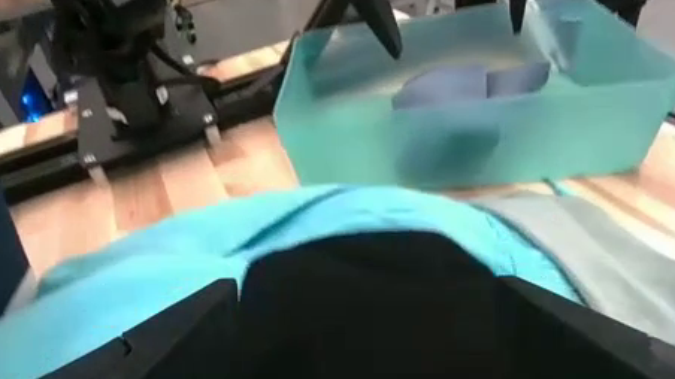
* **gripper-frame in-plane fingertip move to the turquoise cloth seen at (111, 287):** 9 centimetres to the left / 3 centimetres down.
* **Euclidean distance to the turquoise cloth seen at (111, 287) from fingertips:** 12 centimetres.
